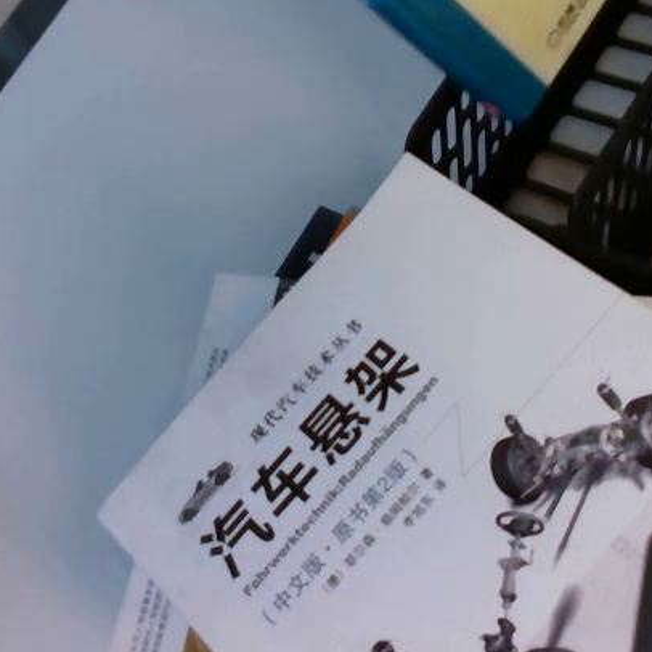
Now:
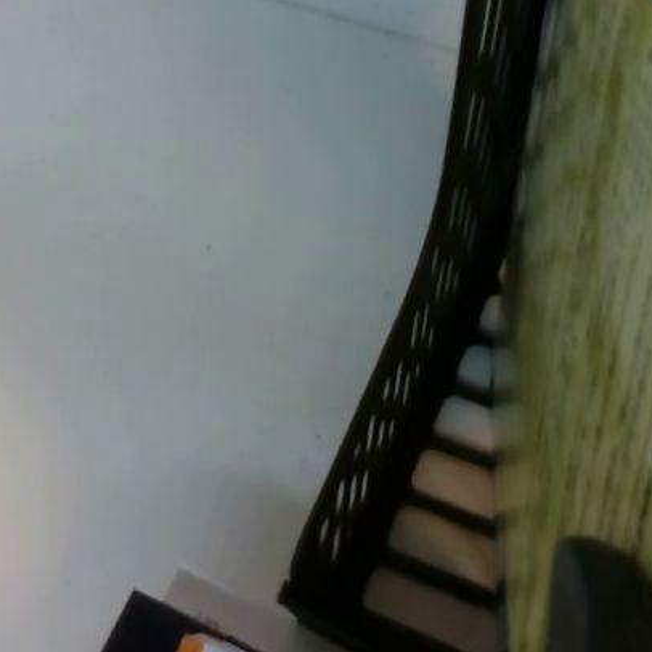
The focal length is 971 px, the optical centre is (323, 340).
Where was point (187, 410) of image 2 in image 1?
[353, 124]
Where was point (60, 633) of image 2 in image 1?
[261, 263]
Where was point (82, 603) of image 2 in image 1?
[276, 245]
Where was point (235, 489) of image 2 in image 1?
[383, 171]
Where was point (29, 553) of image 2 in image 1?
[243, 217]
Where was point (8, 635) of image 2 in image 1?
[228, 265]
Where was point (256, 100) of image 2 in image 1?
out of view
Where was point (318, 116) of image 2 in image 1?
out of view
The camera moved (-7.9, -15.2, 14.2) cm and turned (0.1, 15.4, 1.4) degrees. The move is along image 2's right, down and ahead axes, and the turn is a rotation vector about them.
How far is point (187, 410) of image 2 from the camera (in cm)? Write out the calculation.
In image 1: (353, 124)
Lens distortion: small
With the camera's turn undone = (353, 124) rotated by (-0.1, -15.4, -1.4) degrees = (82, 122)
Parallax in y = 122 − 410 = -288 px
Pixels from centre = 122 − 340 = -218 px
Depth = (focal length × move down − pixels from centre × move ahead) / parallax = (971 × (-15.2) − (-218) × 14.2) / (-288) = (-14759.2 − (-3095.6)) / (-288) = -11663.6 / (-288) = 40.5 cm
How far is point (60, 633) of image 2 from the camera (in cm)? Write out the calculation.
In image 1: (261, 263)
Lens distortion: small
With the camera's turn undone = (261, 263) rotated by (-0.1, -15.4, -1.4) degrees = (-14, 265)
Parallax in y = 265 − 633 = -368 px
Pixels from centre = 265 − 340 = -75 px
Depth = (focal length × move down − pixels from centre × move ahead) / parallax = (971 × (-15.2) − (-75) × 14.2) / (-368) = (-14759.2 − (-1065)) / (-368) = -13694.2 / (-368) = 37.2 cm
